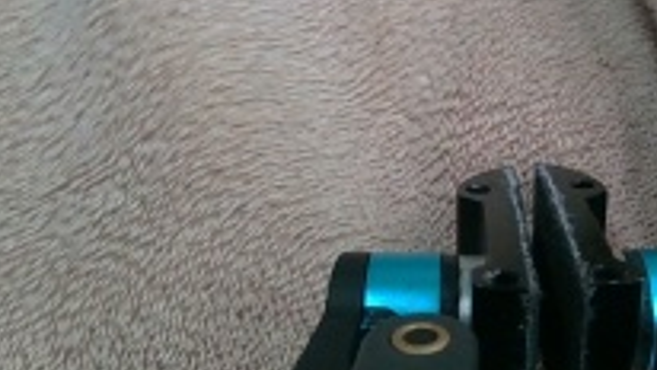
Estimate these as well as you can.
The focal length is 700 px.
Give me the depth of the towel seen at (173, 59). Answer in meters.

around 0.144 meters

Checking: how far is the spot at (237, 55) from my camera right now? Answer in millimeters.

around 141 millimeters

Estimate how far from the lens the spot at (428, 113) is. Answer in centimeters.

around 12.7 centimeters

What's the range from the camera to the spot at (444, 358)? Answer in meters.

around 0.067 meters

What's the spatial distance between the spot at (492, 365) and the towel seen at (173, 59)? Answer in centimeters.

around 9.3 centimeters

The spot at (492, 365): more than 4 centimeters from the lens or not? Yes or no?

yes

